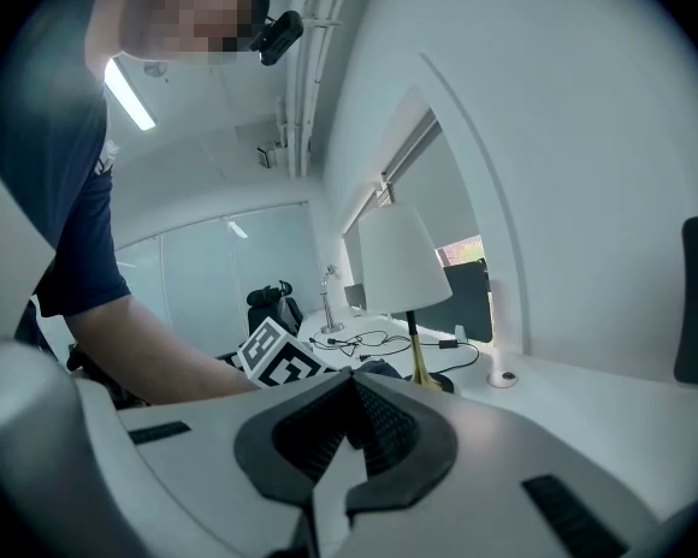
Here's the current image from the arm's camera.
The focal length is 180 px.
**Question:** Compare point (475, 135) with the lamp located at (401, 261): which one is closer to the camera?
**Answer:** Looks like the lamp located at (401, 261).

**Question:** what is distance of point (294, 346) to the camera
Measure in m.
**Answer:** The camera is 0.18 m from point (294, 346).

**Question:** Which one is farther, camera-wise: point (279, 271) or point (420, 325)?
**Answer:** Probably point (279, 271).

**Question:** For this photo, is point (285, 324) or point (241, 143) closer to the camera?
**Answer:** Point (285, 324).

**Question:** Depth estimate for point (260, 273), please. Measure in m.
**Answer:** Depth: 2.35 m.

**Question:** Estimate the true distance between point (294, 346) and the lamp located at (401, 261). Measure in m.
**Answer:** Roughly 0.19 m in a straight line.

